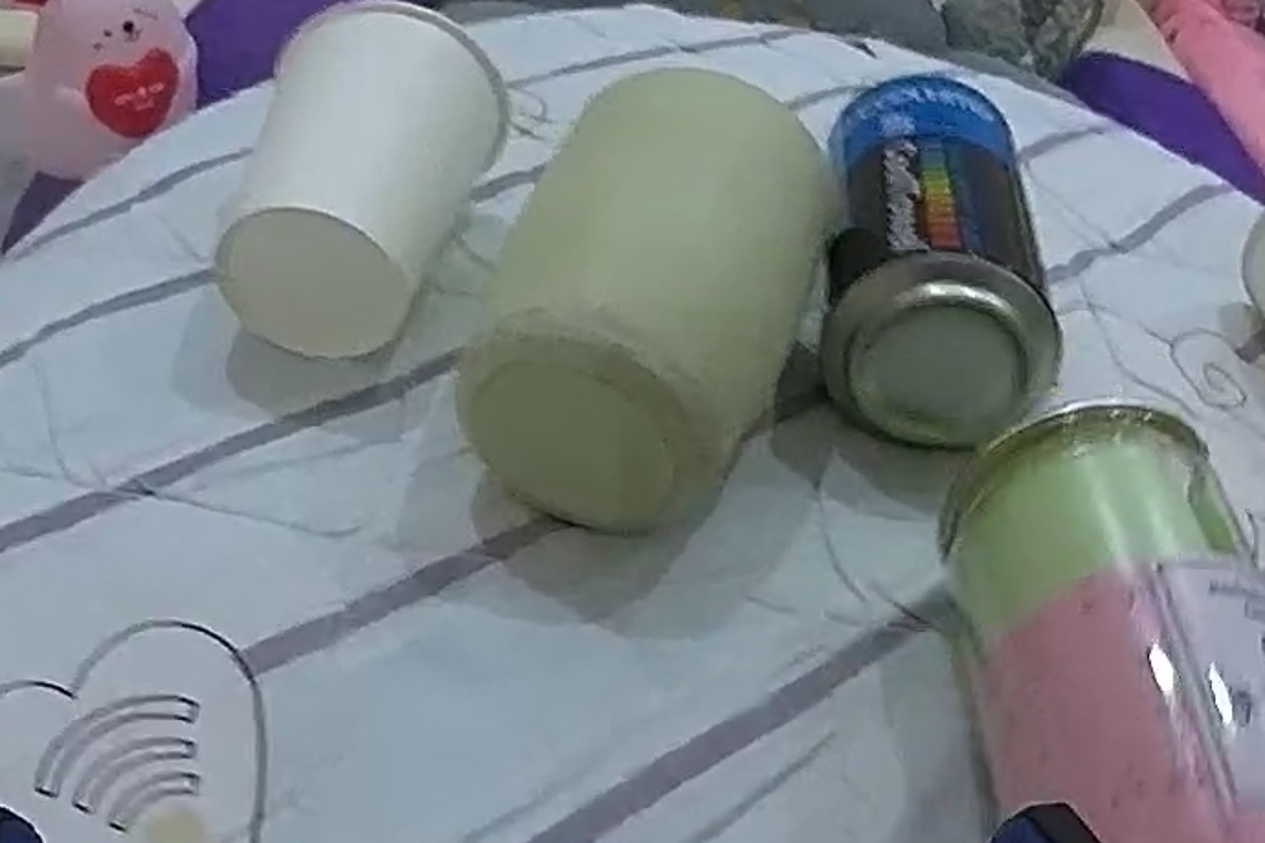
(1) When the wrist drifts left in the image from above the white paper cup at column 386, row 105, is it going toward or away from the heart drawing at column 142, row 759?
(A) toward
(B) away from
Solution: A
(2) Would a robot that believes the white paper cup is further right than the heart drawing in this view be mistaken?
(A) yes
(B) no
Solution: B
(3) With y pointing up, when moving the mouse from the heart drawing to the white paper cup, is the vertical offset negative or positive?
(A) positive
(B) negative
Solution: A
